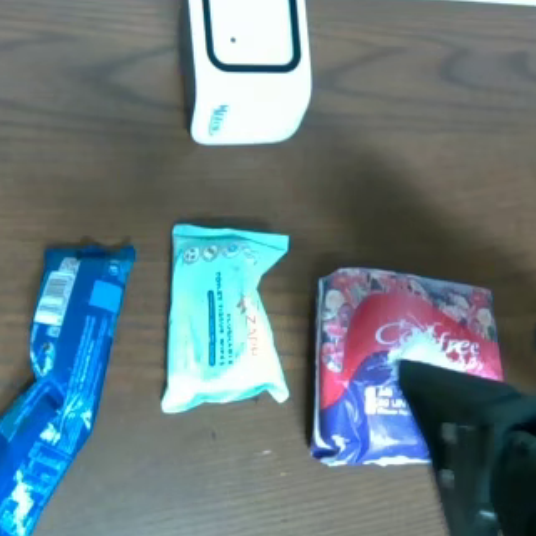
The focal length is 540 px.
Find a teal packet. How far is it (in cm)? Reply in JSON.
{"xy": [224, 368], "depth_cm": 34.2}
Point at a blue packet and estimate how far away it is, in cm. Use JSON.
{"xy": [29, 450], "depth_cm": 30.5}
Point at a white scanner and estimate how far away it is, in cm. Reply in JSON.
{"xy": [247, 70], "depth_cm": 38.5}
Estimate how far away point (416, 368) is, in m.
0.235
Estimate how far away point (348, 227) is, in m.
0.440
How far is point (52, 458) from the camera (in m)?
0.311
